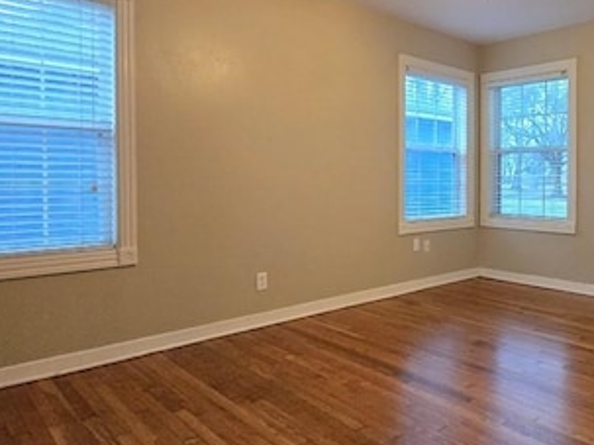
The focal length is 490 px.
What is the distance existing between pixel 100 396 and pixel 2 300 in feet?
2.40

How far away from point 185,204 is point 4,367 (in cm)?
122

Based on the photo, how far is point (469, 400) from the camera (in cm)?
231

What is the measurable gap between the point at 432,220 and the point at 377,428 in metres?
2.86

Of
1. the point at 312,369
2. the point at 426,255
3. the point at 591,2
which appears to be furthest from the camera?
the point at 426,255

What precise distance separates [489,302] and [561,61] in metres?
2.35

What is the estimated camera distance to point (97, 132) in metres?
3.16

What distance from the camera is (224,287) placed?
11.9 ft

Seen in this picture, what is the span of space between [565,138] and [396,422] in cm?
332

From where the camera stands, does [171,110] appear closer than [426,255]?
Yes

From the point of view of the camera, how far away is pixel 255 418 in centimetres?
238

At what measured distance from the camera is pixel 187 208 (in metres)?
3.47

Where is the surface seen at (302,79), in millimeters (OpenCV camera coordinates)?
(88, -1111, 3817)

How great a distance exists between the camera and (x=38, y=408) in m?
2.73

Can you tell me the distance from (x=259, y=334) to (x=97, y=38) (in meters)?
2.10

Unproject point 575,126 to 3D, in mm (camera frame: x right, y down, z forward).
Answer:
(2576, -887, 4034)

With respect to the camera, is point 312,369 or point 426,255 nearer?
point 312,369

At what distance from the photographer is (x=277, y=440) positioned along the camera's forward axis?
7.11 feet

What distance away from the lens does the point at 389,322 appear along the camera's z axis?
3654mm

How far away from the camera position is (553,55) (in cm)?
416

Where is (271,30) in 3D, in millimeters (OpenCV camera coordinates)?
(-141, -1406, 3634)

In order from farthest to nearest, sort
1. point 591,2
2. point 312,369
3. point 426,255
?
point 426,255 → point 591,2 → point 312,369
